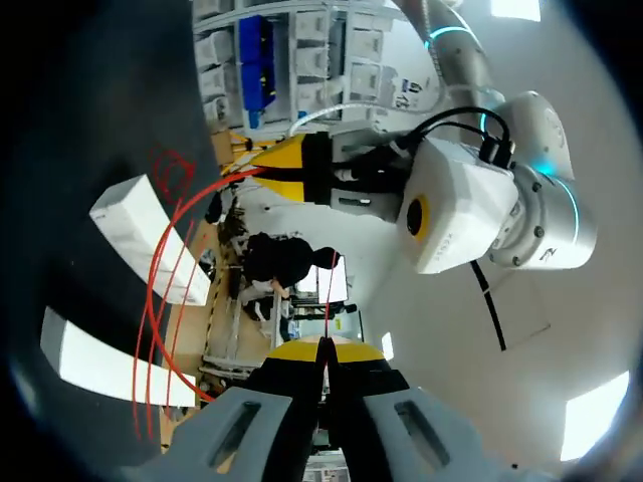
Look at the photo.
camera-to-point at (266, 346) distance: 12.5ft
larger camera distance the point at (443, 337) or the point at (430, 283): the point at (430, 283)
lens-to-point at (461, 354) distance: 5.8ft
